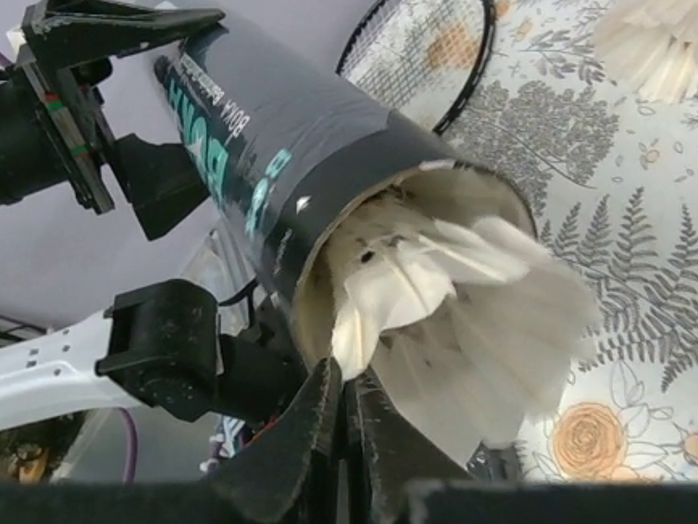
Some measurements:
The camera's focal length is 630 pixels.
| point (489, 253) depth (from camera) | 5.8 inches |
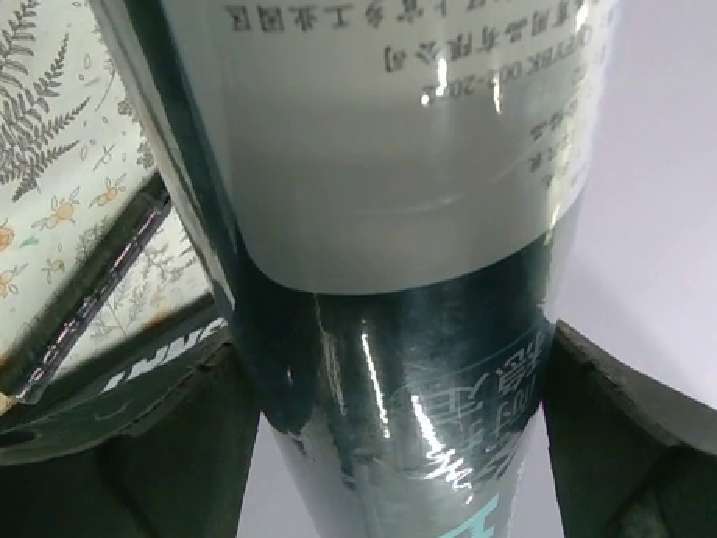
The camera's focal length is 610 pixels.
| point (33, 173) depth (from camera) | 13.9 inches |
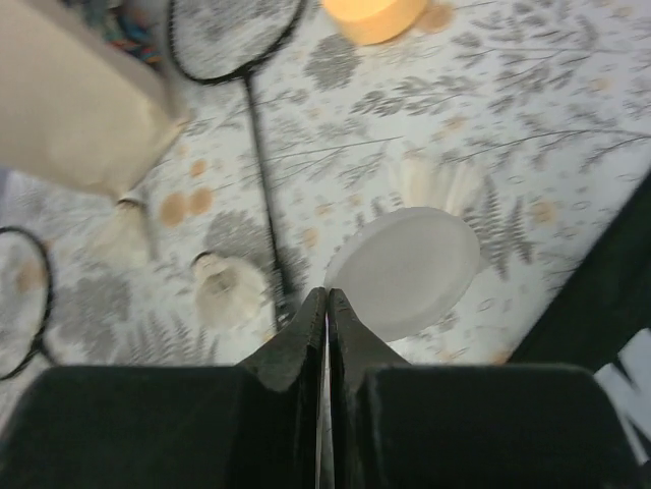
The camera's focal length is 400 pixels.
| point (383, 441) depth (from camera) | 1.2 inches |
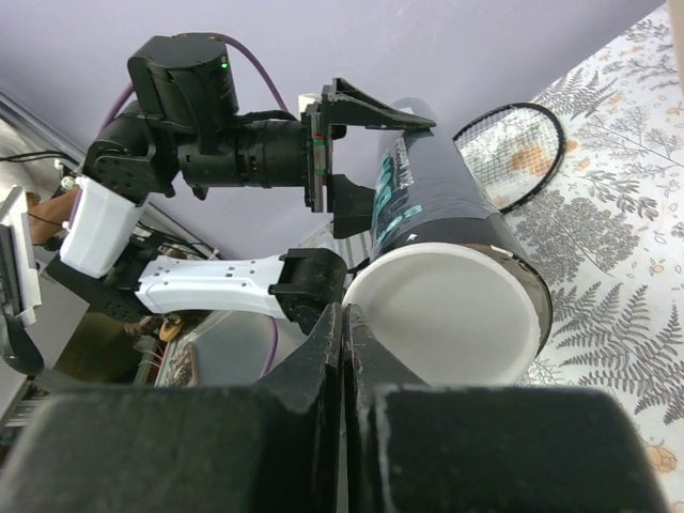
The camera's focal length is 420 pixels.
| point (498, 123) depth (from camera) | 25.5 inches |
